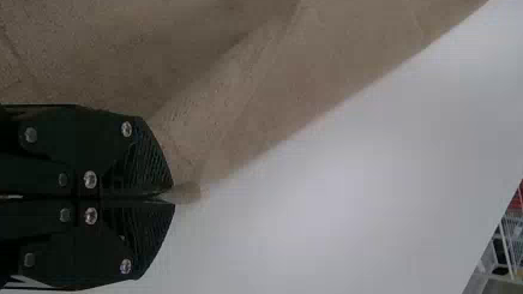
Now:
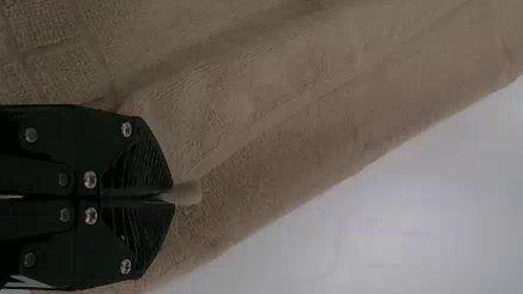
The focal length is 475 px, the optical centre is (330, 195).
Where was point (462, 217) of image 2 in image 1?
[368, 95]
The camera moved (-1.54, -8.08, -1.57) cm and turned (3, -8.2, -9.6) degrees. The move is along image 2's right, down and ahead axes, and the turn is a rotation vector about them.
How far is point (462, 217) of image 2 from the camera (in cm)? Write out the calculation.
In image 1: (368, 95)
Lens distortion: small
With the camera's turn undone = (368, 95) rotated by (-3, 8.2, 9.6) degrees = (451, 132)
Parallax in y = 132 - 217 = -85 px
Pixels from centre = 132 - 195 = -63 px
Depth = (focal length * move down - pixels from centre * move ahead) / parallax = (475 * (-8.08) - (-63) * (-1.57)) / (-85) = (-3838 - 98.91) / (-85) = -3936.91 / (-85) = 46.3 cm
